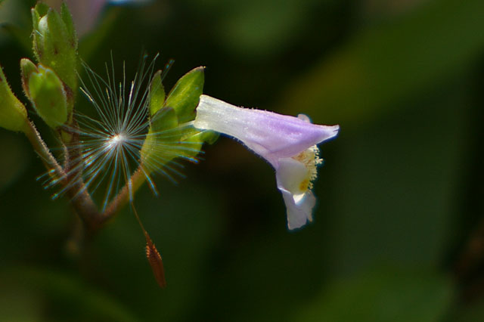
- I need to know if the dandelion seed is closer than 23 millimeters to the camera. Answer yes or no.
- No.
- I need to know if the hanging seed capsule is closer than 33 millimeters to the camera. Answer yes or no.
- No.
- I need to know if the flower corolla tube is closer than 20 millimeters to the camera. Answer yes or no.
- No.
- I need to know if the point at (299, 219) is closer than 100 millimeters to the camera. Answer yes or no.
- Yes.
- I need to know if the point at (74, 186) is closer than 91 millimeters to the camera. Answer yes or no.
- Yes.
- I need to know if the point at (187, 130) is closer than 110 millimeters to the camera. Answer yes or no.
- Yes.
